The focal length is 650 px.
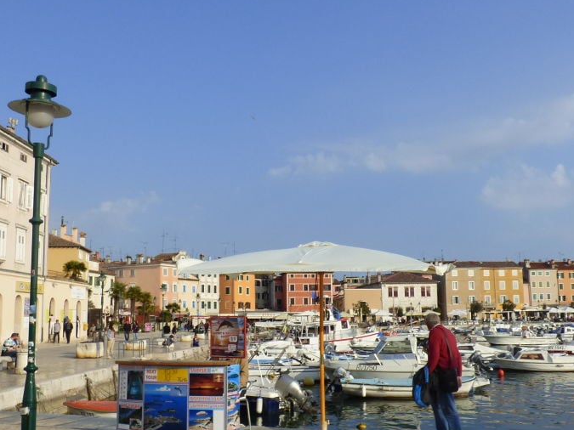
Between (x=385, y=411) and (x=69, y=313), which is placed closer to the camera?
(x=385, y=411)

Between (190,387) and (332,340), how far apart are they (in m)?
36.9

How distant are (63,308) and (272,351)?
811 inches

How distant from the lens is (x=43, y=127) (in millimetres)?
8376

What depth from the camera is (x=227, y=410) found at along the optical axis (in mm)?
7201

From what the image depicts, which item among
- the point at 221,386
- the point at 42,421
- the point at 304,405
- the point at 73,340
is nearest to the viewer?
the point at 221,386

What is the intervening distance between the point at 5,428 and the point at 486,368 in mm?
29264

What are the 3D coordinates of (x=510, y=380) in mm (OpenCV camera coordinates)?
(12780, 9477, 36212)

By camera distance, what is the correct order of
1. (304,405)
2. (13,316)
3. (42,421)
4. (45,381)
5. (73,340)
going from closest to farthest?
(42,421)
(45,381)
(304,405)
(13,316)
(73,340)

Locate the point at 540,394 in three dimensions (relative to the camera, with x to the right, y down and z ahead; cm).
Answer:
(1205, 857, 3005)

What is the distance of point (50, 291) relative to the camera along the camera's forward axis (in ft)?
158

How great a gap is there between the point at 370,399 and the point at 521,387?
957 centimetres

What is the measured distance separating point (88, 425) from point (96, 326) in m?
51.9

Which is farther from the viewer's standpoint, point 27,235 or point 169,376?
point 27,235

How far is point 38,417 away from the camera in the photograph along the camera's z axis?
1233 centimetres

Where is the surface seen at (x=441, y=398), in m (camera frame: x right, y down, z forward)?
(2.23, 2.65, 9.13)

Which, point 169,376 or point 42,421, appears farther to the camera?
point 42,421

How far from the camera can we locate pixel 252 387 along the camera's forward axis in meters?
24.0

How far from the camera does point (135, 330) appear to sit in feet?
196

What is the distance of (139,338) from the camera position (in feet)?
144

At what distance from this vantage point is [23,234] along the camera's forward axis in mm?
43985

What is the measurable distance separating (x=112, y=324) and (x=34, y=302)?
146ft

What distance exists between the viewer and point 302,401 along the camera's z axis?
24509 millimetres
